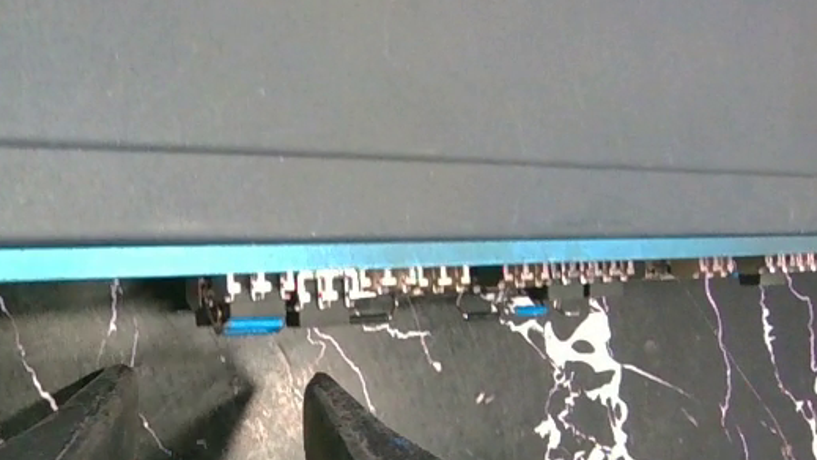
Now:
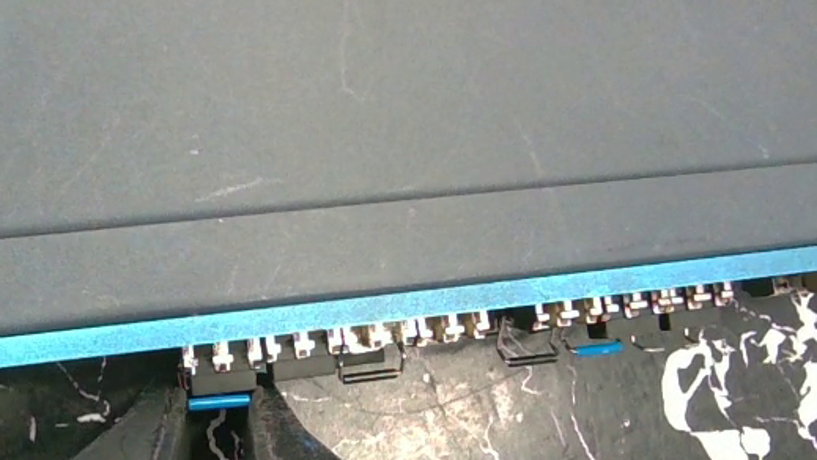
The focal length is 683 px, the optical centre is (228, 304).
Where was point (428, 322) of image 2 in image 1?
moved
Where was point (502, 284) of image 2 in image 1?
moved
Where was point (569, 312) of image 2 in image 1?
moved
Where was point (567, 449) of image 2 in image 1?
out of view
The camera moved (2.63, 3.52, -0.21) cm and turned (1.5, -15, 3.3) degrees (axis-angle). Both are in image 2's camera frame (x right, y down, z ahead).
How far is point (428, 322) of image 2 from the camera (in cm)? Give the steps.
Same point in image 1: it moved, so can't triangulate
Depth ≈ 11.8 cm
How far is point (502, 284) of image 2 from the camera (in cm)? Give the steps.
Same point in image 1: it moved, so can't triangulate
Depth ≈ 11.5 cm
